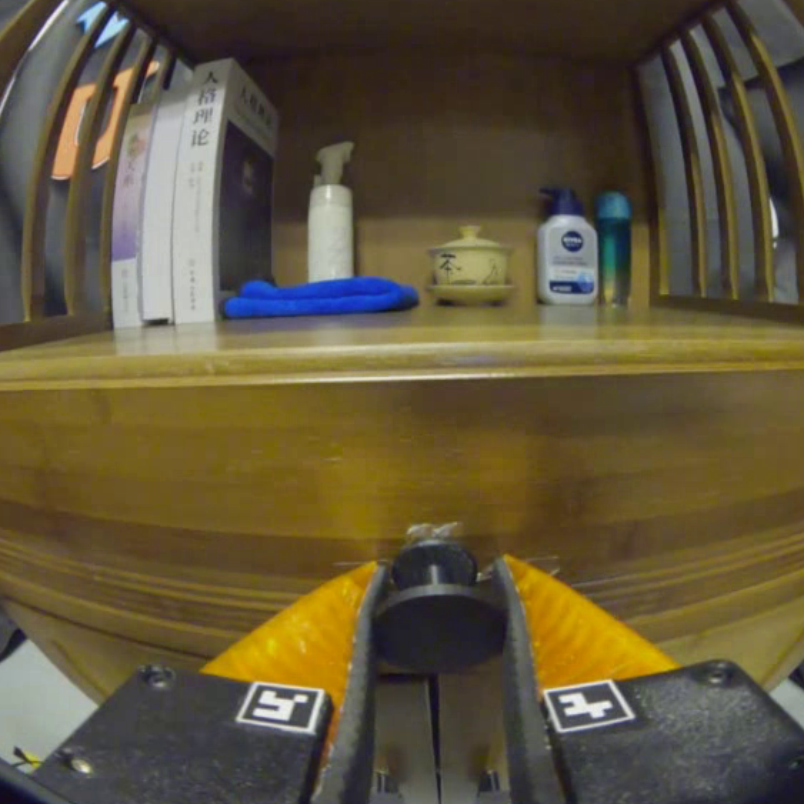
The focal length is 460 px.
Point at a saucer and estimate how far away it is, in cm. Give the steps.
Pixel: (471, 296)
Edges: (430, 294), (509, 294)
Size in the image = 509 - 430 = 79 px
Physical size ≈ 7.1 cm
Distance from the camera = focal length × physical size / size in the image = 460 × 7.1 / 79 = 41.3 cm
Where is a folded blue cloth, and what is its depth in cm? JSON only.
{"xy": [320, 297], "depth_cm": 32.4}
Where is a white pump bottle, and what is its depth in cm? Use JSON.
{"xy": [330, 222], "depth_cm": 40.2}
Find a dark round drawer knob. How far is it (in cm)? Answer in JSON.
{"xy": [434, 611], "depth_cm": 9.8}
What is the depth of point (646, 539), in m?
0.14
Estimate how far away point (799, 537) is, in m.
0.14
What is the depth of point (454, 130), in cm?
42.4
